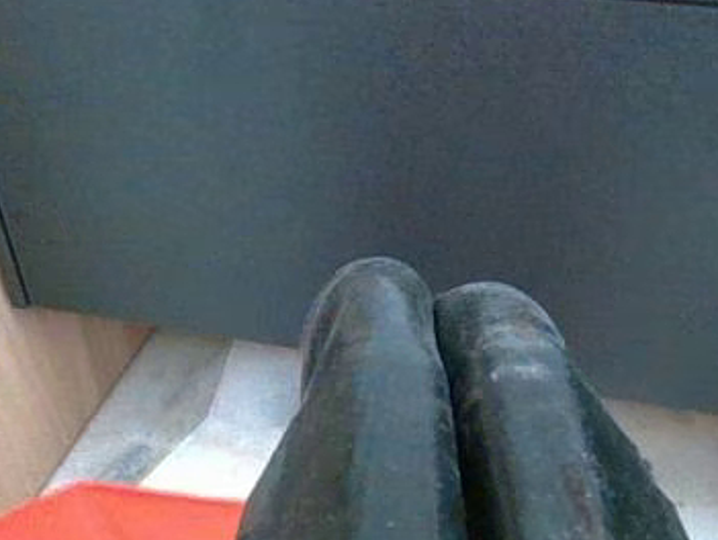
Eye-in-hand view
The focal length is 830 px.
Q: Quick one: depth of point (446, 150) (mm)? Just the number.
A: 576
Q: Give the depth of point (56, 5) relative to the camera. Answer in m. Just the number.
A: 0.588
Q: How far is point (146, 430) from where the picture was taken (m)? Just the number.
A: 0.946
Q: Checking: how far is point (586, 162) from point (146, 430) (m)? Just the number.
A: 0.615
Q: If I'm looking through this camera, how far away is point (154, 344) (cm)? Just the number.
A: 107.4
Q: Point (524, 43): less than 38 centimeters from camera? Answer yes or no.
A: no
